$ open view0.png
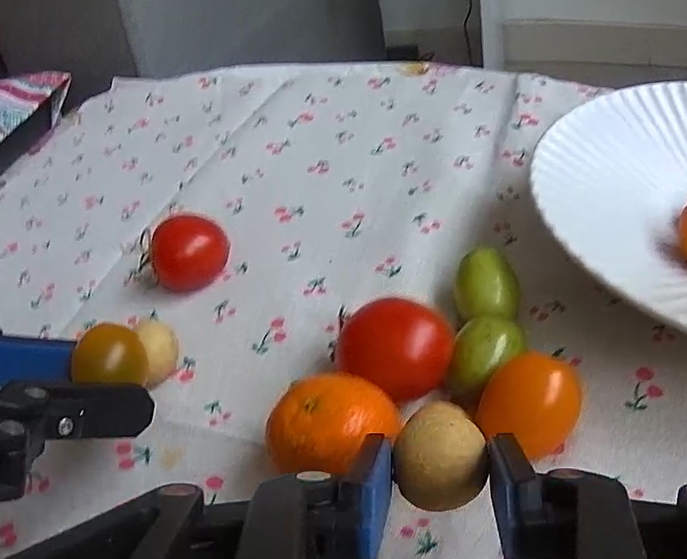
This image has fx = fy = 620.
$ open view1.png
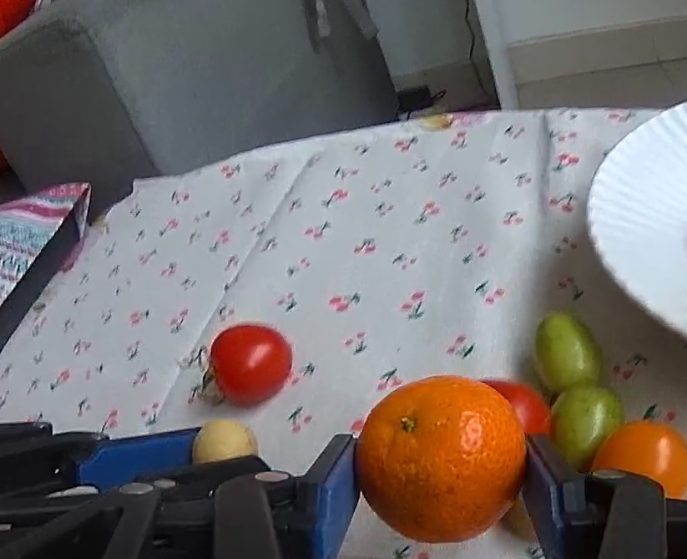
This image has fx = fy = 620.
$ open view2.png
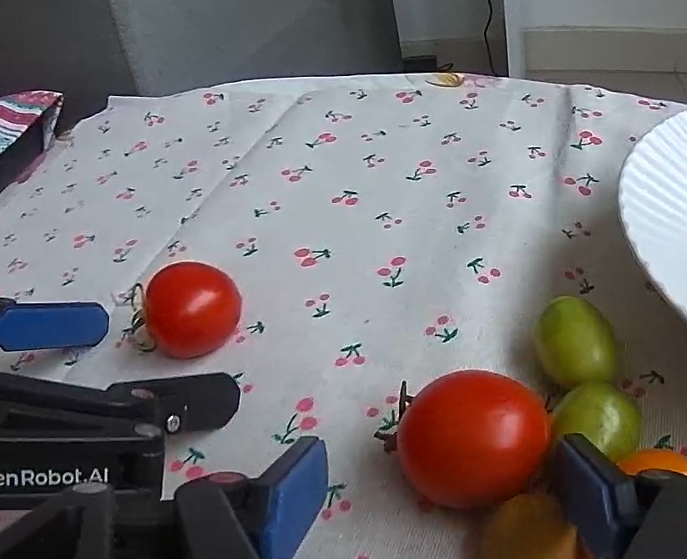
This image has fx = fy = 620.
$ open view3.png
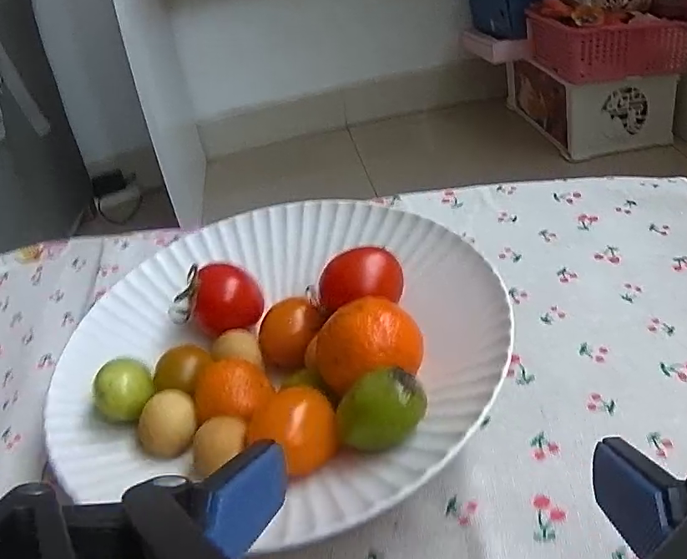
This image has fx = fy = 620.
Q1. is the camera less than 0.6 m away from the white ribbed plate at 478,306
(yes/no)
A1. Yes

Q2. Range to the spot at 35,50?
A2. About 1.028 m

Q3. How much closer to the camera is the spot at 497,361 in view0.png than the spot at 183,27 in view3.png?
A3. 0.995 m

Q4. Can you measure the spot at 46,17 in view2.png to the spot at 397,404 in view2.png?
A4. About 0.461 m

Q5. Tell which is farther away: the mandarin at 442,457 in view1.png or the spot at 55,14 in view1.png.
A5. The spot at 55,14 in view1.png

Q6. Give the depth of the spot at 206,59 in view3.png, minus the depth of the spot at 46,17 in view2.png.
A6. 0.802 m

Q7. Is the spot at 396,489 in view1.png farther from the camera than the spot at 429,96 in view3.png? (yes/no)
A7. No

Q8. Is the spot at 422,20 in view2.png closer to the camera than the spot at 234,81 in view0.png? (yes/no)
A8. No

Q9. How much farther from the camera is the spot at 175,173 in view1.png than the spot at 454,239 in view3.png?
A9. 0.263 m

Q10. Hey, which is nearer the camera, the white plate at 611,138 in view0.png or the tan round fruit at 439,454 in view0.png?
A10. The tan round fruit

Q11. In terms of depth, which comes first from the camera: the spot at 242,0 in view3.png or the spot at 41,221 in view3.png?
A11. The spot at 41,221 in view3.png

